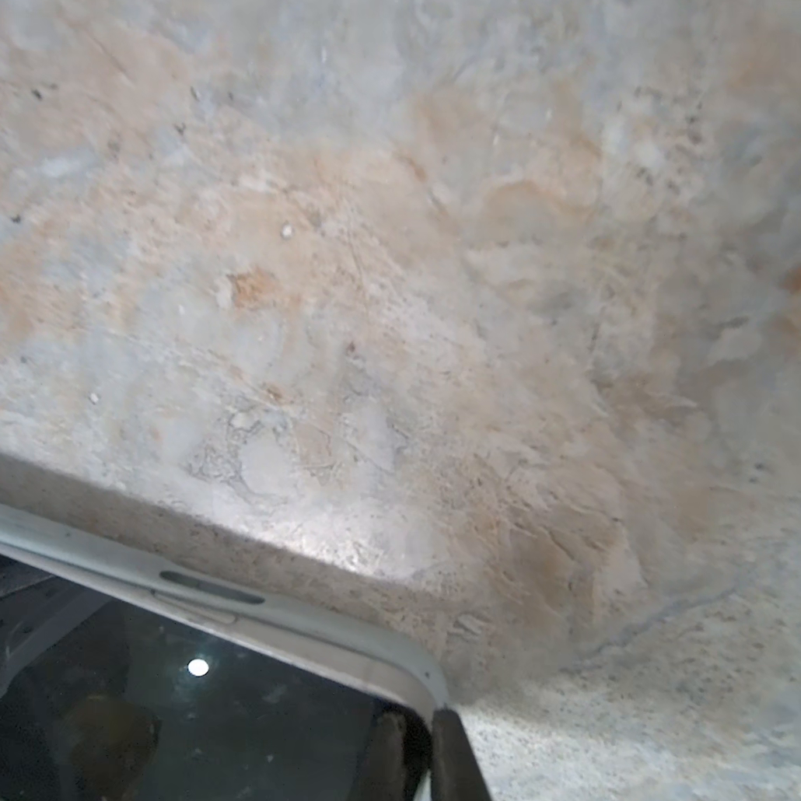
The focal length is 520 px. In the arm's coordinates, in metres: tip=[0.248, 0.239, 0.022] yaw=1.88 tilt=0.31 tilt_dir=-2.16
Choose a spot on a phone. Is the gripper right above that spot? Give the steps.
Phone: at (106, 711)
Where the gripper would land: (416, 681)
Offset right in the picture ≈ -0.066 m
Offset up in the picture ≈ -0.007 m
Picture right, in the arm's axes = (cos(yaw), sin(yaw)) = (cos(1.88), sin(1.88)) = (-0.304, 0.953)
Picture up, in the arm's axes = (-sin(yaw), cos(yaw)) = (-0.953, -0.304)
Move = offset right · picture right + offset up · picture up = -0.066 · (-0.304, 0.953) + (-0.007) · (-0.953, -0.304) = (0.027, -0.061) m
Target = tip + move = (0.248, 0.239) + (0.027, -0.061) = (0.275, 0.178) m
Distance to move = √(0.027² + (-0.061)²) = 0.067 m
Lined up (within 0.02 m)? 0.067 ≥ 0.02, so no
